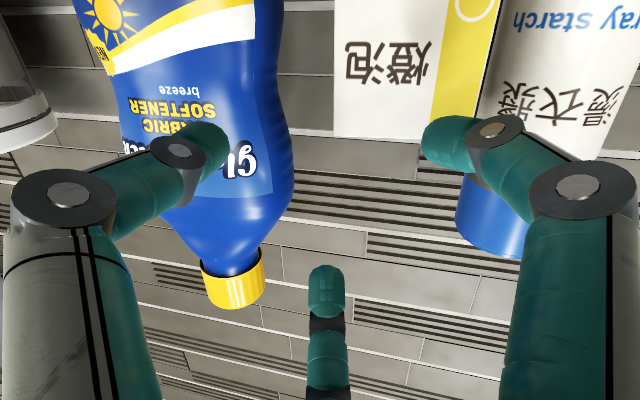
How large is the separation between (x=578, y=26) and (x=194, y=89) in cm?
17.8

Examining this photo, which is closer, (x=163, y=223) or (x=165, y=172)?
(x=165, y=172)

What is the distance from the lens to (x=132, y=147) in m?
0.195

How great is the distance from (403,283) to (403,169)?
0.462 feet

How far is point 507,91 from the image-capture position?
0.166 metres

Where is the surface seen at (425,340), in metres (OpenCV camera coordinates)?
(0.131, 0.175, 0.403)

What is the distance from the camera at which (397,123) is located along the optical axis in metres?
0.148

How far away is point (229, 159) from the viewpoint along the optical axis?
0.182 meters

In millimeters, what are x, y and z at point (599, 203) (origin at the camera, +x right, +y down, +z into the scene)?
(53, 1, 62)

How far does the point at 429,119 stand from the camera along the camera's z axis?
145 mm

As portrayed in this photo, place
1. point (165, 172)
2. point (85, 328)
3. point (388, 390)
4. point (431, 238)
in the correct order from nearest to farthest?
point (85, 328)
point (165, 172)
point (431, 238)
point (388, 390)

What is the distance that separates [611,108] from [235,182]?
0.194 metres

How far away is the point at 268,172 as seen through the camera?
0.627 feet

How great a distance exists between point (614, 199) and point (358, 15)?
0.353 ft

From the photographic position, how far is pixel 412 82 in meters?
0.138

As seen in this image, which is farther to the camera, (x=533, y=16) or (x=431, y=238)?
(x=431, y=238)

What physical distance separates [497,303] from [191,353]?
48.9cm

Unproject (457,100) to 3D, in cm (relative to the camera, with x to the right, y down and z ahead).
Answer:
(5.9, -4.3, 13.9)

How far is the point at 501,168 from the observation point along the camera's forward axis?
85 mm

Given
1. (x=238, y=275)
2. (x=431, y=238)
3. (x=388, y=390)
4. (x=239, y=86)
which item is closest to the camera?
(x=239, y=86)

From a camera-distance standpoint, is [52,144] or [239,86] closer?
[239,86]

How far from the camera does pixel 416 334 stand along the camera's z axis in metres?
0.400

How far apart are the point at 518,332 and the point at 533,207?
0.028m
